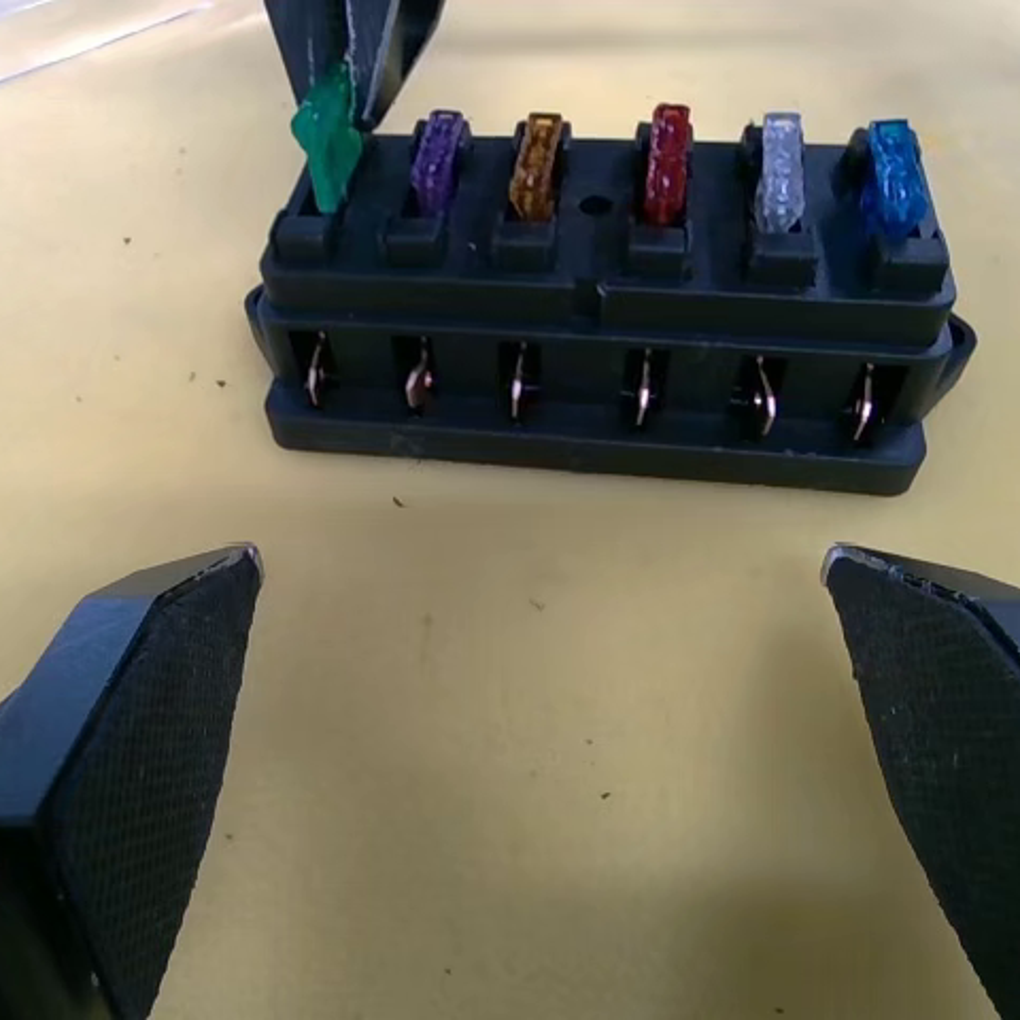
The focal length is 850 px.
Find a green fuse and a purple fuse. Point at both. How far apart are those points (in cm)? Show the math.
Green fuse: at (321, 126), depth ≈ 11.2 cm
Purple fuse: at (445, 132), depth ≈ 12.0 cm
Difference across the image ≈ 1.7 cm
Depth difference = 12.0 − 11.2 = 0.8 cm
Straight-line distance = √(difference across the image² + depth difference²) = √(1.7² + 0.8²) = 1.9 cm
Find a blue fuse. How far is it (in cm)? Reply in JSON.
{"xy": [893, 200], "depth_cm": 10.4}
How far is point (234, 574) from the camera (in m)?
0.093
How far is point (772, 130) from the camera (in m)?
0.115
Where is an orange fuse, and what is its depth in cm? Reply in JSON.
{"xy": [534, 171], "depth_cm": 11.4}
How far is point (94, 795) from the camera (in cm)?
6.2
